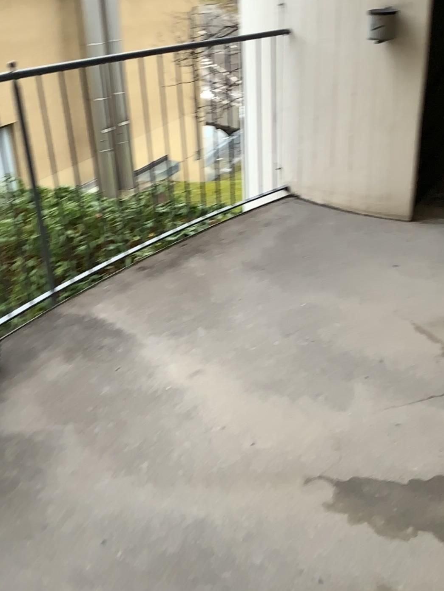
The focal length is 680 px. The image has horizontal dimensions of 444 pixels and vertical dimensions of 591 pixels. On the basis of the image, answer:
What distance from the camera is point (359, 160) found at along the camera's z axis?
3887 mm

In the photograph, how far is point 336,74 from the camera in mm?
3766

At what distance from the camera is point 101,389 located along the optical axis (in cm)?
246

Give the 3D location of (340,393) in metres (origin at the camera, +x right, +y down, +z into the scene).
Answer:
(0.42, 0.34, 2.40)

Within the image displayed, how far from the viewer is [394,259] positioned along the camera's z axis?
3.43 metres

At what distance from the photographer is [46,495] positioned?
6.50ft

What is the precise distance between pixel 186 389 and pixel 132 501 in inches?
22.0

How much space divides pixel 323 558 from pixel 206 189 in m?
2.54

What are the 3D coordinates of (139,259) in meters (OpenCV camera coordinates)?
(-0.43, -0.19, 3.49)

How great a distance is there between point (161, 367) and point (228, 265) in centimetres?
97

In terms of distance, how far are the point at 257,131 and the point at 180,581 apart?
319cm

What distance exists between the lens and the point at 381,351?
104 inches

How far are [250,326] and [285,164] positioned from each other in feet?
5.71

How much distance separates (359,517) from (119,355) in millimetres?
1175

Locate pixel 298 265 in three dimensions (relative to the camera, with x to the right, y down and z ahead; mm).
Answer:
(385, -150, 3390)

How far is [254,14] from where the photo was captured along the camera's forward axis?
4168mm

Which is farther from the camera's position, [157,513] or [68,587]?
[157,513]

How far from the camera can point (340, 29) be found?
3653 mm

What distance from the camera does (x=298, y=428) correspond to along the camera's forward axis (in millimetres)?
2225
